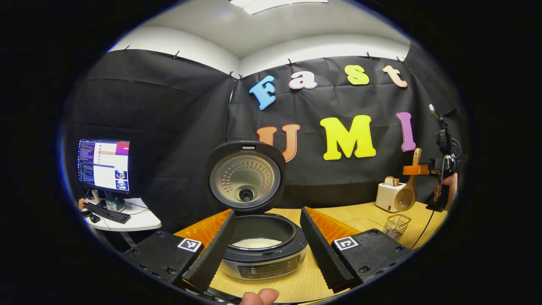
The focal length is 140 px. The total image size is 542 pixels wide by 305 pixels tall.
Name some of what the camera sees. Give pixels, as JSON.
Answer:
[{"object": "monitor", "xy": [103, 165]}, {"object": "rice cooker", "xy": [264, 258]}, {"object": "wooden spoon", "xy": [405, 195]}, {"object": "white toaster", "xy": [386, 195]}, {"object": "wire chopstick holder", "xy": [396, 225]}]

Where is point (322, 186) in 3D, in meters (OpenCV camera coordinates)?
(0.314, 0.219, 0.733)

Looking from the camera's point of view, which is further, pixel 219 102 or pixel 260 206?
pixel 219 102

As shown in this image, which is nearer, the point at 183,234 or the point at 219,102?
the point at 183,234

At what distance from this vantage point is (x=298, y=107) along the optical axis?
0.852 metres

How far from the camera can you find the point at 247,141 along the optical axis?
29.5cm

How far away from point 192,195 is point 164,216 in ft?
0.940

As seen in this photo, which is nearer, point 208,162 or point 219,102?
point 208,162

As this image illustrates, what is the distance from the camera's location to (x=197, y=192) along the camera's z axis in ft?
2.715

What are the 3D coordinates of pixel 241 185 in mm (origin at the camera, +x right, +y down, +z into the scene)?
(-78, 99, 350)

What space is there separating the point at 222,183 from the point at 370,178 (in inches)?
30.40

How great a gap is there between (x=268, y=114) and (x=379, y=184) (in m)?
0.916

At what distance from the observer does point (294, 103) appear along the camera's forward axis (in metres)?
0.871

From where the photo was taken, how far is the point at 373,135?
2.011 feet

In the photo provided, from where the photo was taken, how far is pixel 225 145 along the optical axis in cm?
28.2

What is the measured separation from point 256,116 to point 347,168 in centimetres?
76.3

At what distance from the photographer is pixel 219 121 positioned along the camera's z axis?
3.290ft

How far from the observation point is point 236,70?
1.590 m
